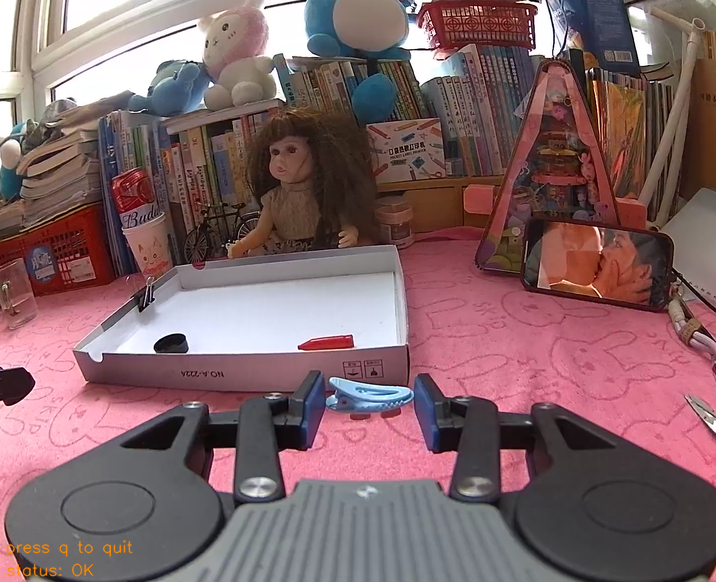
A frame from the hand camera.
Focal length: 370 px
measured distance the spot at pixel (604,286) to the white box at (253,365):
33.7 cm
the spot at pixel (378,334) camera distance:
32.5 cm
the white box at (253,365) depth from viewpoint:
25.2 cm
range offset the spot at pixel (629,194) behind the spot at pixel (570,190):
15.1 cm
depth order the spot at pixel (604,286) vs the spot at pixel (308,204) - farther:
the spot at pixel (308,204)
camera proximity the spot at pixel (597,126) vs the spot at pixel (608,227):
the spot at pixel (608,227)
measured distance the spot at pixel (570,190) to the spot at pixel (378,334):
26.9 cm
